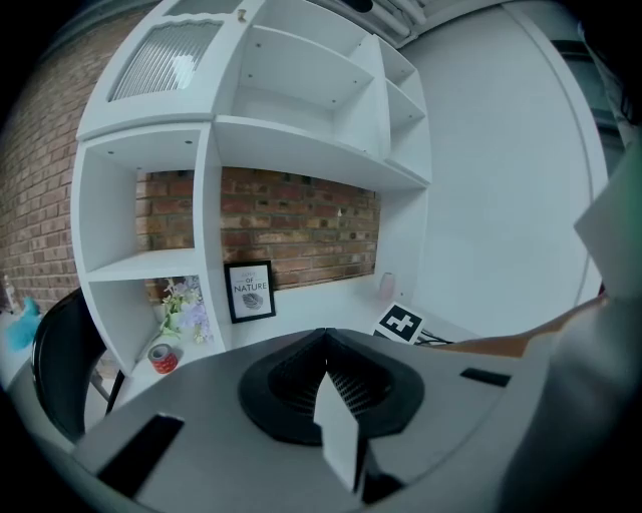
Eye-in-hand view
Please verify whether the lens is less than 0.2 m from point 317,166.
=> No
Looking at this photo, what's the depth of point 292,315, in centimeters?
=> 52.8 cm
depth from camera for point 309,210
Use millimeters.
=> 609 mm
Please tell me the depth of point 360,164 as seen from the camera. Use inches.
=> 15.0 in
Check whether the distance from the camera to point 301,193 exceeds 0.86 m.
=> No
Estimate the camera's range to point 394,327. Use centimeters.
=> 19.9 cm
